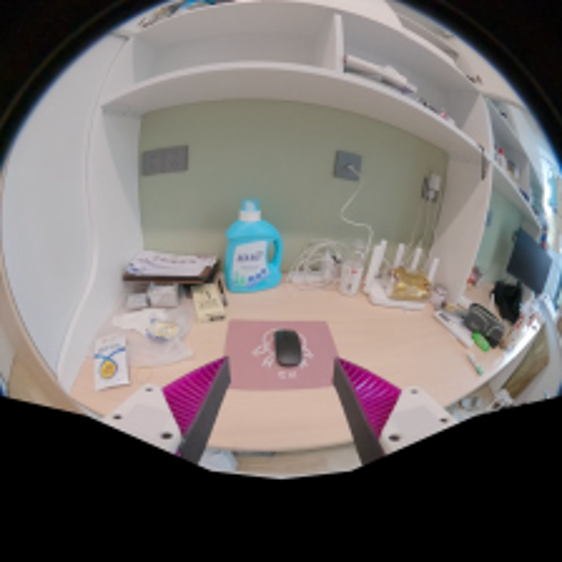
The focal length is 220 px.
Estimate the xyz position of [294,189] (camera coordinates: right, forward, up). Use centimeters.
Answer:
(4.3, 65.8, 28.9)

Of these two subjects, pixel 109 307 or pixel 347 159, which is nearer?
pixel 109 307

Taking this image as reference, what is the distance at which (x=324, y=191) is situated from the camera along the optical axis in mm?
668

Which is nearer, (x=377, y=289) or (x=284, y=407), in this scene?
(x=284, y=407)

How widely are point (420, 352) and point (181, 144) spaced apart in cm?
93.8

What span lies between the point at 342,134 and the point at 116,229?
0.761 m

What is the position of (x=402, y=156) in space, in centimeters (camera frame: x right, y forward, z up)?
(43.7, 60.6, 44.5)

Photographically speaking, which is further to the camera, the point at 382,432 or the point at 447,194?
the point at 447,194

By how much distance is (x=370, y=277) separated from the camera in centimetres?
68.7

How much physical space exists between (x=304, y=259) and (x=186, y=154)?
54.4 centimetres

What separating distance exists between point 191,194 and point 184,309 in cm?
36.9

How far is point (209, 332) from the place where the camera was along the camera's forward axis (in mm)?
516

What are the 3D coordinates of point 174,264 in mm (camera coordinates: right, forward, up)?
(-350, 658, 51)

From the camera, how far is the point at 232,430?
308mm

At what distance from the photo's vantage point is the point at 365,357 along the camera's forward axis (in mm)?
479

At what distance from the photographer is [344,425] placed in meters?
0.326

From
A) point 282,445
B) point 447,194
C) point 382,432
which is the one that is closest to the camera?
point 382,432

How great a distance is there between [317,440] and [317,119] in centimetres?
81.6

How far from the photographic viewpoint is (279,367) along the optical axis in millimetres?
443

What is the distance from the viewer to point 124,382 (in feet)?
1.056

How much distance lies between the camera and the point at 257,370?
43.1 cm

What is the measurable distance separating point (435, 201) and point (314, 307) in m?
0.656

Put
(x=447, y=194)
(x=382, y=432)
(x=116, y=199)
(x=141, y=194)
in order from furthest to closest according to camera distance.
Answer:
(x=447, y=194), (x=141, y=194), (x=116, y=199), (x=382, y=432)
